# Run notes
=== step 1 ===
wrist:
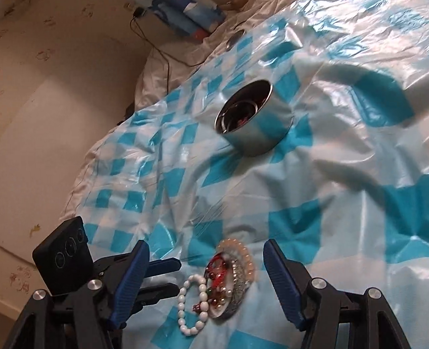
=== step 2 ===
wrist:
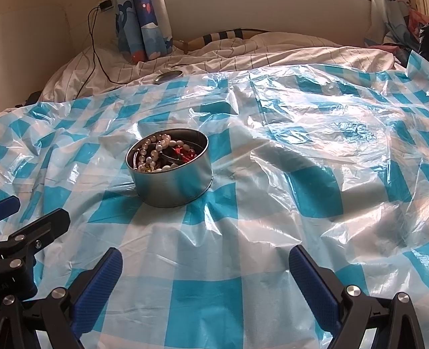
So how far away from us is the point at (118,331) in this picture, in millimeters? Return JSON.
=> {"value_mm": 112}
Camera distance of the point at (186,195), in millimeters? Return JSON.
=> {"value_mm": 217}
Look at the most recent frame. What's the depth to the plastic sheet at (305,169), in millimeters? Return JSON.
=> {"value_mm": 203}
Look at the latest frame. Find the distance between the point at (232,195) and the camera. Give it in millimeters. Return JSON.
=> {"value_mm": 206}
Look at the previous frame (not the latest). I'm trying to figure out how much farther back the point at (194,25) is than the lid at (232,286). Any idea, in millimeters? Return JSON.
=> {"value_mm": 573}
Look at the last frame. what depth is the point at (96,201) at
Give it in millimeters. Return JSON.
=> {"value_mm": 224}
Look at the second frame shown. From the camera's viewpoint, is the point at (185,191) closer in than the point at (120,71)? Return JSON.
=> {"value": true}
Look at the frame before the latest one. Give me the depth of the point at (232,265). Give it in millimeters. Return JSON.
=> {"value_mm": 182}
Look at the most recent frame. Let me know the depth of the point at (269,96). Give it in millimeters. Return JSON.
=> {"value_mm": 379}
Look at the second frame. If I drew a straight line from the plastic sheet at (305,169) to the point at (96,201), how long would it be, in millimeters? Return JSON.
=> {"value_mm": 247}
